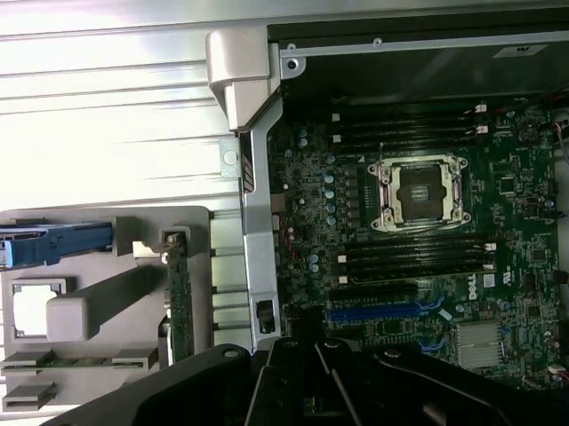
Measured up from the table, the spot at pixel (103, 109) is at 0.0 in.
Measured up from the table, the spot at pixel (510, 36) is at 5.9 in.
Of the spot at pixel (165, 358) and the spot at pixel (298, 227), the spot at pixel (298, 227) is lower.
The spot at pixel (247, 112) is 6.4 in above the table.
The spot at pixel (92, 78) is 0.0 in above the table.
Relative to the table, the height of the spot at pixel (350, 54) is 6.3 in.
